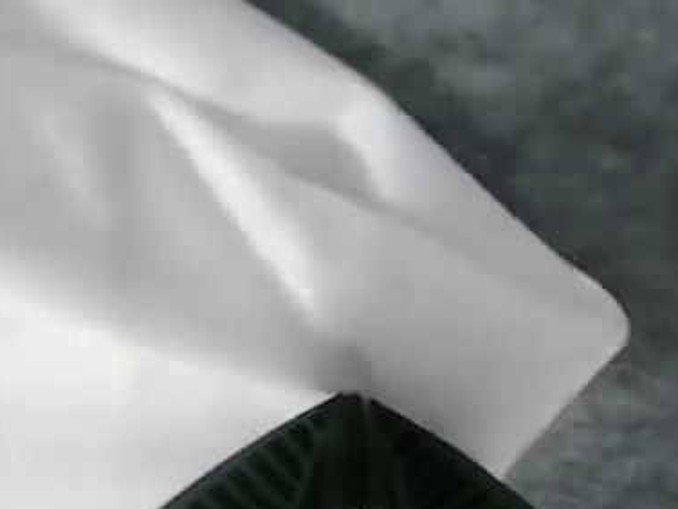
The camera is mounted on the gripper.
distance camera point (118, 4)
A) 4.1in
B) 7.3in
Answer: A
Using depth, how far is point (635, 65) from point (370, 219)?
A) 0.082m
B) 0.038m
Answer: B
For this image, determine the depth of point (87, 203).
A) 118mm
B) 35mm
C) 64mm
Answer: A
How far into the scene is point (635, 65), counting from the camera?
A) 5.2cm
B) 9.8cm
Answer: B
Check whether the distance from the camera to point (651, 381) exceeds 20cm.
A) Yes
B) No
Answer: B
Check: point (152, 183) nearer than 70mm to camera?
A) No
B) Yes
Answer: A
